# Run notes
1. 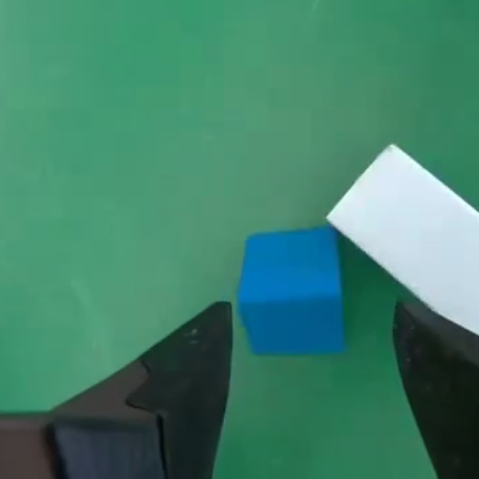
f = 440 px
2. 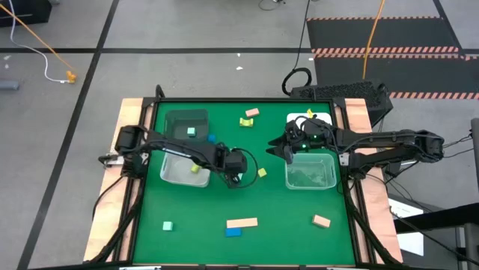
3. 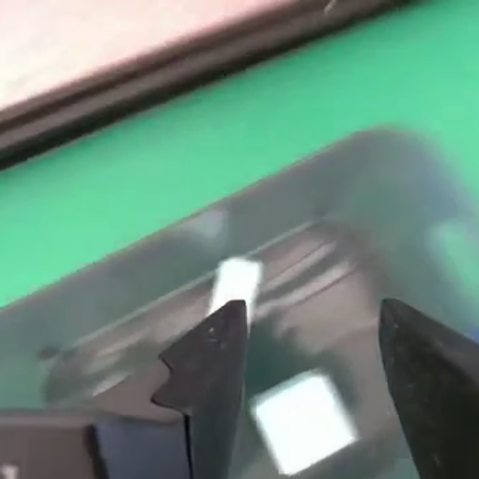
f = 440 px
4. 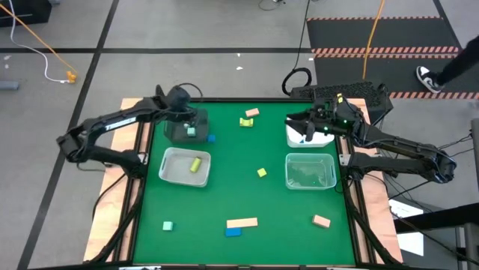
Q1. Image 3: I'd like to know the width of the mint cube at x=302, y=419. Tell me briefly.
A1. The span of the mint cube at x=302, y=419 from edge to edge is 3.6 centimeters.

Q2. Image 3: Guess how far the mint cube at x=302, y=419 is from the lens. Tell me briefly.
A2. The z-distance from the camera to the mint cube at x=302, y=419 is 17.6 centimeters.

